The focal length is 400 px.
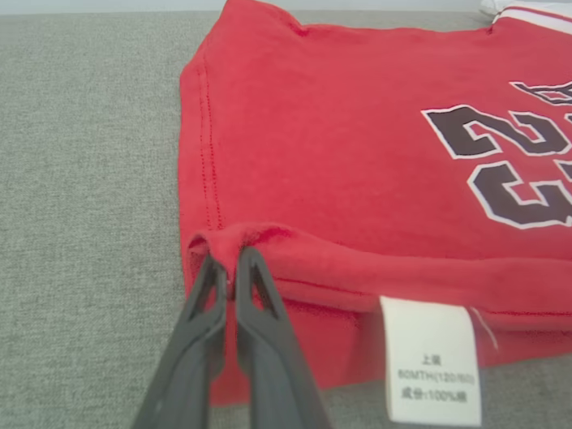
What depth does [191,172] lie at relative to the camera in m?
0.188

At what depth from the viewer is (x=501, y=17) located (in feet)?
1.148

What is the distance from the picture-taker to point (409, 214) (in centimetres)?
20.0

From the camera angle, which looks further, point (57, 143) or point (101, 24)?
point (101, 24)

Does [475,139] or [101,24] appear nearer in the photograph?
[475,139]

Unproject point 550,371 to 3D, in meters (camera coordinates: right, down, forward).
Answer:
(0.104, 0.062, 0.162)

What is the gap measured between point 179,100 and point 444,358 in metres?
0.191

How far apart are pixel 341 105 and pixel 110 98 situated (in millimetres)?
137

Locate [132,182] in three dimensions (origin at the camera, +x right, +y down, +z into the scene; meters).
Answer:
(-0.073, -0.016, 0.181)

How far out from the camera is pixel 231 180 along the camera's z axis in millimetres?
192

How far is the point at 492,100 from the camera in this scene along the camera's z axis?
0.910 ft

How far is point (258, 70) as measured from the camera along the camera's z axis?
248 millimetres

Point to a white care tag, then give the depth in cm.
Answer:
[431,362], 11.1 cm

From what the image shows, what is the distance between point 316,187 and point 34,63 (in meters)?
0.201

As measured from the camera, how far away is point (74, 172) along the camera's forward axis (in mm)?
180

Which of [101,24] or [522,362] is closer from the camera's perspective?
[522,362]

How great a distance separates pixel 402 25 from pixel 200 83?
0.648ft

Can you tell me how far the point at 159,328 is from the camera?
141 millimetres
